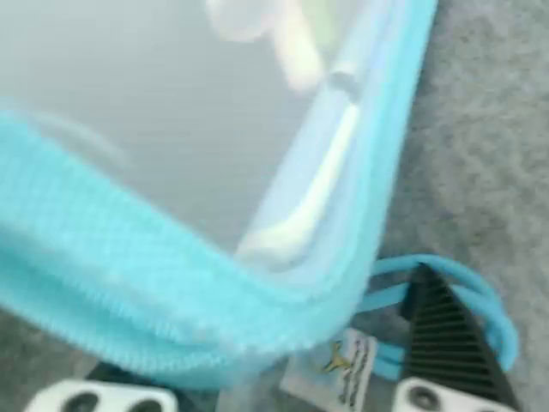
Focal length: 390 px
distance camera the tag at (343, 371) 5.6 in
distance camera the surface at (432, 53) 7.6 in
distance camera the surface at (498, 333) 5.0 in
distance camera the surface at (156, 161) 6.2 in
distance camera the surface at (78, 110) 6.4 in
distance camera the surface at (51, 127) 6.2 in
